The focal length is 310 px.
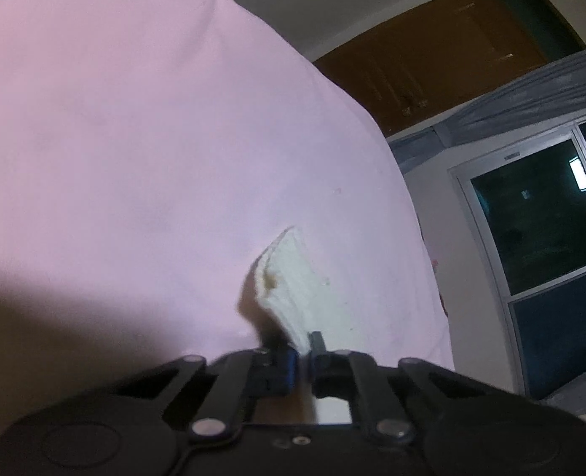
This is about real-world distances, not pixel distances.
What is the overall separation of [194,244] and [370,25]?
232.8 cm

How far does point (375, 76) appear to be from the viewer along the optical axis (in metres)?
1.823

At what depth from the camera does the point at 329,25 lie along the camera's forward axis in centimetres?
183.6

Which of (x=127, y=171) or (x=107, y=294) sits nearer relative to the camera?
(x=107, y=294)

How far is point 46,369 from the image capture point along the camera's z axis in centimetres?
6.5

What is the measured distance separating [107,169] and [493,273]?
78.72 inches

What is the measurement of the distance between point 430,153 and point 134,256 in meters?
1.827

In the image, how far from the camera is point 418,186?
5.889 feet

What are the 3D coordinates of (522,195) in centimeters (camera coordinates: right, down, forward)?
(139.2, -28.8, 151.8)

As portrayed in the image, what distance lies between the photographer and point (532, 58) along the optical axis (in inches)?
48.77

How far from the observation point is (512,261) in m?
1.572

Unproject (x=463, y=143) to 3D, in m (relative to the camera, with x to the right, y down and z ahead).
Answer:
(0.984, -0.571, 1.573)

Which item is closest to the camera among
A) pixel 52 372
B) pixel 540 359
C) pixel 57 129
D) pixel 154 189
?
pixel 52 372

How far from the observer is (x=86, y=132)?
98mm

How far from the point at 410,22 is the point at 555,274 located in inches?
74.70

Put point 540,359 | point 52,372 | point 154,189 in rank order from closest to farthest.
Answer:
point 52,372
point 154,189
point 540,359

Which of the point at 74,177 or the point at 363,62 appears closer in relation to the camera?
the point at 74,177

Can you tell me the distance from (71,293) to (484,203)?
6.612 feet

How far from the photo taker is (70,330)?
7.6cm

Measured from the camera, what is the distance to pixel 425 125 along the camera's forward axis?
65.83 inches

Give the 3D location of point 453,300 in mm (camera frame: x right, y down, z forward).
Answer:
(990, 373, 1712)

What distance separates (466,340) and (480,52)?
183.3 centimetres
